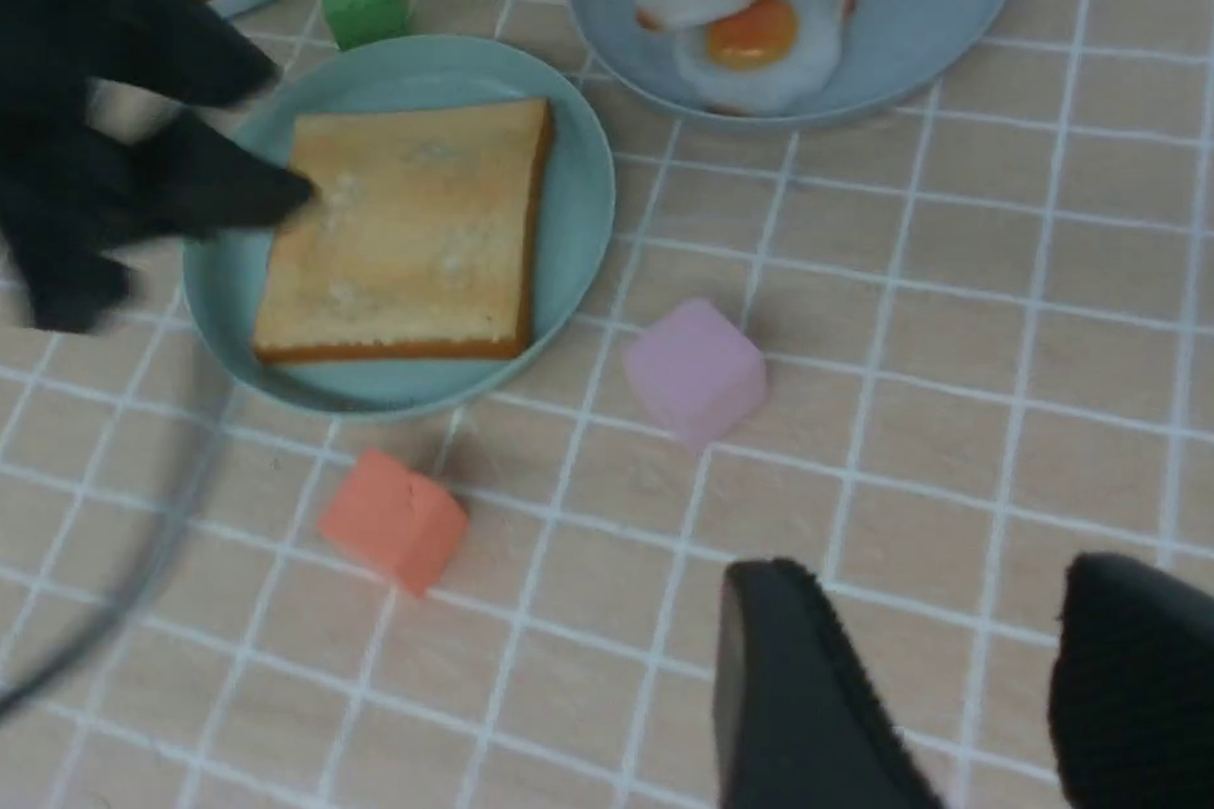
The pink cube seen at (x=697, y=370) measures 43 mm across.
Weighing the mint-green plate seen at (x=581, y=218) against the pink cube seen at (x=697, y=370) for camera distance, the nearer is the pink cube.
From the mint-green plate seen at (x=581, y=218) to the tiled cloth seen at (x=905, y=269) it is 124 mm.
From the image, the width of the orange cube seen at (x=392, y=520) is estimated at 48 mm.
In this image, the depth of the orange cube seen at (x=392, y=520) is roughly 402 mm.
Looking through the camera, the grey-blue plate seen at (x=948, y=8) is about 481 mm away.
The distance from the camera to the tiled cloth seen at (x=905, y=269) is 436 mm.
